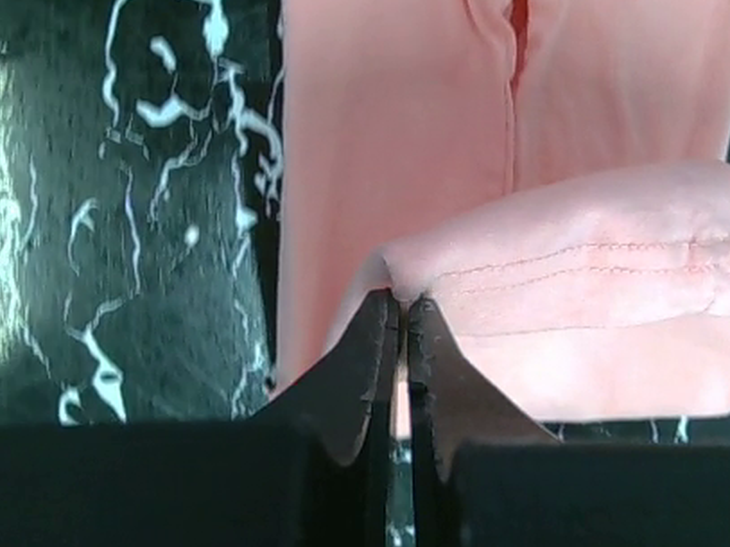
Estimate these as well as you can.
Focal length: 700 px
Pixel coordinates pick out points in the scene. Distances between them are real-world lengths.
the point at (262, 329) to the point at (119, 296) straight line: 0.057 m
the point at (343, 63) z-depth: 0.260 m
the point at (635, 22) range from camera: 0.280 m
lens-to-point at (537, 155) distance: 0.290 m
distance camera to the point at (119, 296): 0.274 m
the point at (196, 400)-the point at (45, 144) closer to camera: the point at (45, 144)
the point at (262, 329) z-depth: 0.293 m
